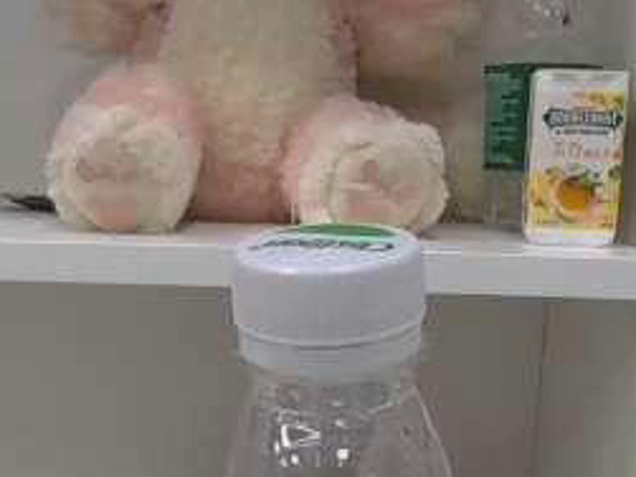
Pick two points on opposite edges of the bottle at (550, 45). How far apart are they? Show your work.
Actual size ≈ 6.2 cm
Opposite edges: (482, 47), (599, 45)
Size in pixels = √((599 − 482)² + (47 − 45)²) = 117 px
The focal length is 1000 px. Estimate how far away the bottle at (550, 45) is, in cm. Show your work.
Depth = focal length × actual size ÷ size in pixels = 1000 × 6.2 ÷ 117 = 53.0 cm
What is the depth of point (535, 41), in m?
0.49
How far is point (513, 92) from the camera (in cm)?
49.8
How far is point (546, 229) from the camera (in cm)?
46.1
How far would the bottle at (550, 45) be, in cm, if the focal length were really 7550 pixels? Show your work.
Depth = focal length × actual size ÷ size in pixels = 7550 × 6.2 ÷ 117 = 400.1 cm
